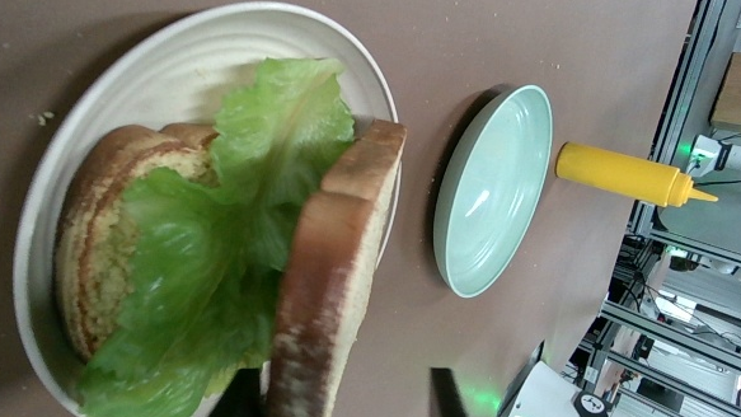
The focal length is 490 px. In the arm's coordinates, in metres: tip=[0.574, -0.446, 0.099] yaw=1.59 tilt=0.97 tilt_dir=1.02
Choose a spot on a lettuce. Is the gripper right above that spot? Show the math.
Lettuce: at (207, 263)
Going straight down, the gripper lands at: (217, 303)
Error right in the image ≈ -0.001 m
Error up in the image ≈ 0.022 m
Image right, in the arm's axes = (cos(yaw), sin(yaw)) = (cos(1.59), sin(1.59)) = (-0.019, 1.000)
Image up, in the arm's axes = (-sin(yaw), cos(yaw)) = (-1.000, -0.019)
Move = error right × image right + error up × image up = -0.001 × (-0.019, 1.000) + 0.022 × (-1.000, -0.019) = (-0.022, -0.001) m
Target = tip + move = (0.574, -0.446) + (-0.022, -0.001) = (0.552, -0.447) m
Length of the move = √((-0.022)² + (-0.001)²) = 0.022 m
Lined up (within 0.02 m)? 0.022 ≥ 0.02, so no
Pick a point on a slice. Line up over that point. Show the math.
Slice: at (342, 219)
Going straight down, the gripper lands at: (217, 303)
Error right in the image ≈ 0.005 m
Error up in the image ≈ 0.066 m
Image right, in the arm's axes = (cos(yaw), sin(yaw)) = (cos(1.59), sin(1.59)) = (-0.019, 1.000)
Image up, in the arm's axes = (-sin(yaw), cos(yaw)) = (-1.000, -0.019)
Move = error right × image right + error up × image up = 0.005 × (-0.019, 1.000) + 0.066 × (-1.000, -0.019) = (-0.066, 0.004) m
Target = tip + move = (0.574, -0.446) + (-0.066, 0.004) = (0.508, -0.442) m
Length of the move = √((-0.066)² + 0.004²) = 0.066 m
Already lined up (within 0.02 m)? 0.066 ≥ 0.02, so no
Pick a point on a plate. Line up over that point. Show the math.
Plate: at (495, 174)
Going straight down, the gripper lands at: (217, 303)
Error right in the image ≈ 0.320 m
Error up in the image ≈ -0.083 m, after correcting for the viewing angle (in raw pixels, the point is above the landing spot)
Image right, in the arm's axes = (cos(yaw), sin(yaw)) = (cos(1.59), sin(1.59)) = (-0.019, 1.000)
Image up, in the arm's axes = (-sin(yaw), cos(yaw)) = (-1.000, -0.019)
Move = error right × image right + error up × image up = 0.320 × (-0.019, 1.000) + (-0.083) × (-1.000, -0.019) = (0.077, 0.322) m
Target = tip + move = (0.574, -0.446) + (0.077, 0.322) = (0.651, -0.124) m
Length of the move = √(0.077² + 0.322²) = 0.331 m
Already lined up (within 0.02 m)? 0.331 ≥ 0.02, so no
